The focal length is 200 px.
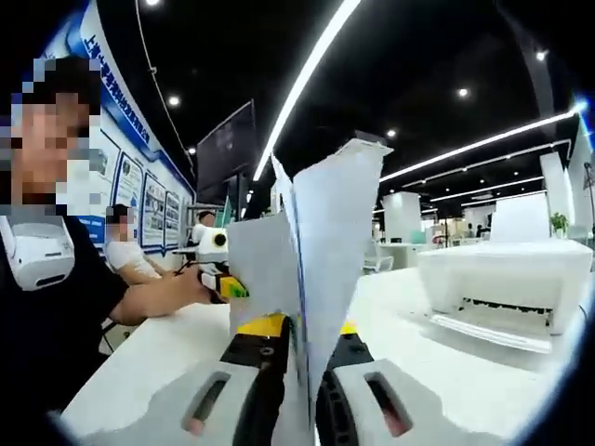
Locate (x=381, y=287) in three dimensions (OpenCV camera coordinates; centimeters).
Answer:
(31.2, 22.6, 65.0)

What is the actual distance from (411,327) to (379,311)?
0.384 ft

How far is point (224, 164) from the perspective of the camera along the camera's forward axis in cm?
96.1

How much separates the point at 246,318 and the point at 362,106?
10.471 ft

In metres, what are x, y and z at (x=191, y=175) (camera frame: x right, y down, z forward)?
(-2.982, -1.455, 4.883)

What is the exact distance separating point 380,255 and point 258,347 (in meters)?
3.676

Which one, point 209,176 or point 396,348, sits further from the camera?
point 209,176

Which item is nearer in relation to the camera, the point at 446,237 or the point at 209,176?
the point at 209,176

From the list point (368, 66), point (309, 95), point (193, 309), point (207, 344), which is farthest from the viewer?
point (309, 95)

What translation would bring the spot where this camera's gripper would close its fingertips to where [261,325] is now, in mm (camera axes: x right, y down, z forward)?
(-29, -6, -40)

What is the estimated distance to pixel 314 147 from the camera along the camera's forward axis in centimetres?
388.0

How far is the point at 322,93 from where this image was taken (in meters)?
2.310

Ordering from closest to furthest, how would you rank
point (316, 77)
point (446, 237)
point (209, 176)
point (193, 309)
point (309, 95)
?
point (193, 309) < point (209, 176) < point (316, 77) < point (309, 95) < point (446, 237)

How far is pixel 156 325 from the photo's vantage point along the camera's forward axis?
29.4cm

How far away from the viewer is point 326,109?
2.662 meters

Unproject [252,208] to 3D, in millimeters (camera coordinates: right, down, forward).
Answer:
(-1234, -489, 5349)

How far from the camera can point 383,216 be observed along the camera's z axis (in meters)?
5.998

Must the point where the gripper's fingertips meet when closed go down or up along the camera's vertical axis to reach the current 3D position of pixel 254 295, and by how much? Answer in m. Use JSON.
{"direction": "down", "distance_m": 0.032}

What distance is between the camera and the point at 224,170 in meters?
0.962

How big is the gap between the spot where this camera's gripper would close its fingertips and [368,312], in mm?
373

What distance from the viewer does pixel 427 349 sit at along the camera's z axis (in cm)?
21.3

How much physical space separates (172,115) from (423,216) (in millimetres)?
7273

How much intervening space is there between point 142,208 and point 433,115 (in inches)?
188.08

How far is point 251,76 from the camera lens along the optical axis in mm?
1974

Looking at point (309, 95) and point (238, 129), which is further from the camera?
point (309, 95)

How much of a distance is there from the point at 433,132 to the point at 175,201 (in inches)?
219.08

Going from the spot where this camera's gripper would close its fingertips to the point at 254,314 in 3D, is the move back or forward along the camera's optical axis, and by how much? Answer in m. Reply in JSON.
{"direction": "forward", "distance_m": 0.098}
